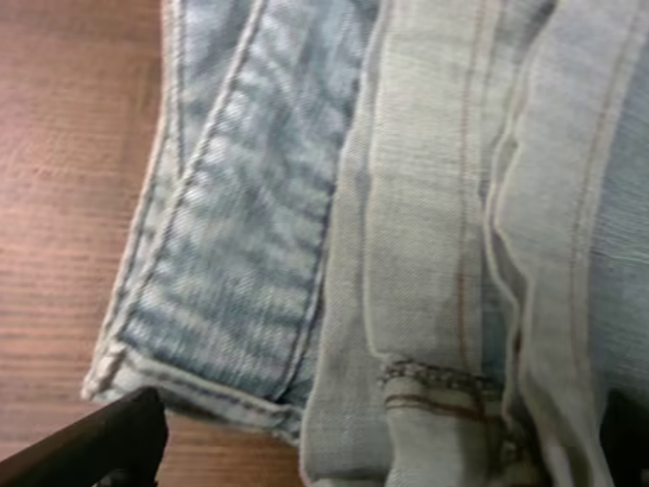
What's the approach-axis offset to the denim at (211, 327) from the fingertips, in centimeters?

2.8 cm

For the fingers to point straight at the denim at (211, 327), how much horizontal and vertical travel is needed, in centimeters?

left by 4.6 cm; up by 0.2 cm

